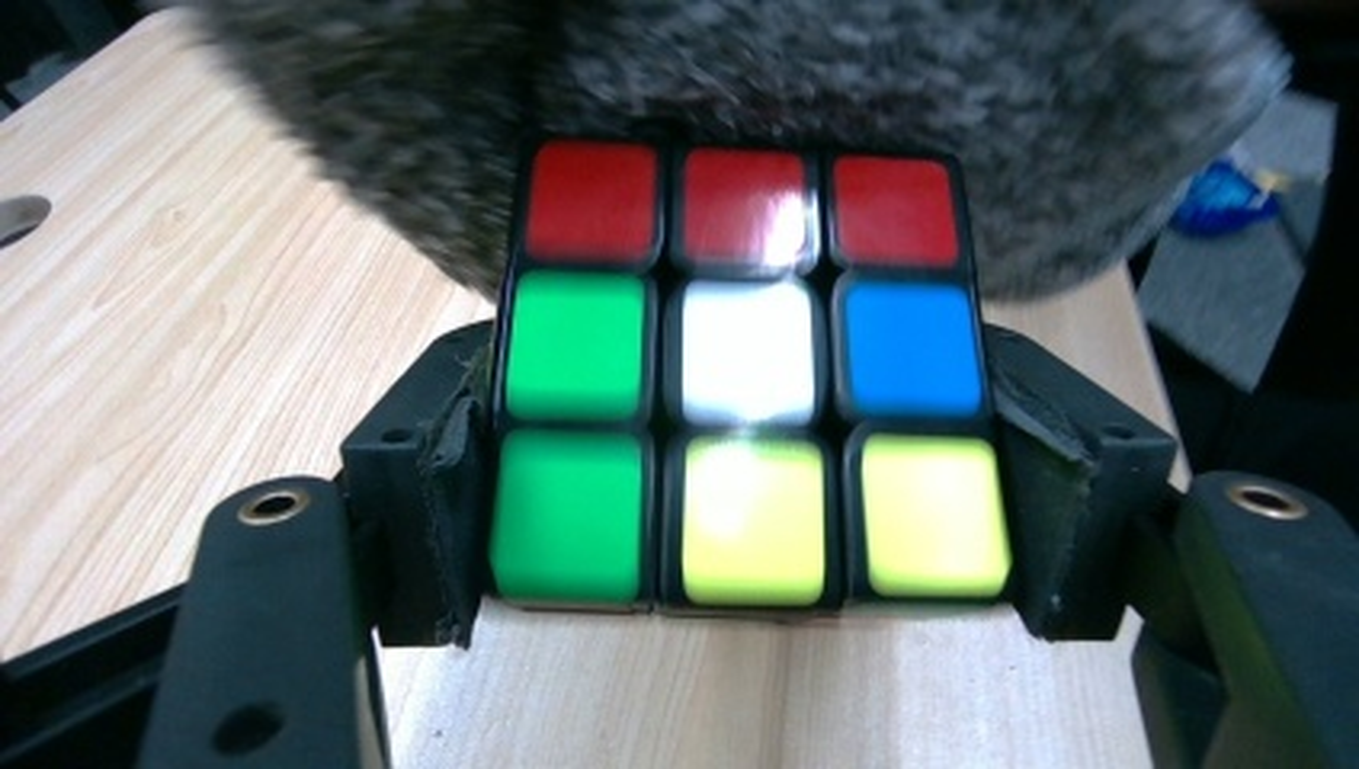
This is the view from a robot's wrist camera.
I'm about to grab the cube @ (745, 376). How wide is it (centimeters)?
1.5 centimeters
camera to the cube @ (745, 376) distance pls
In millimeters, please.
80 millimeters
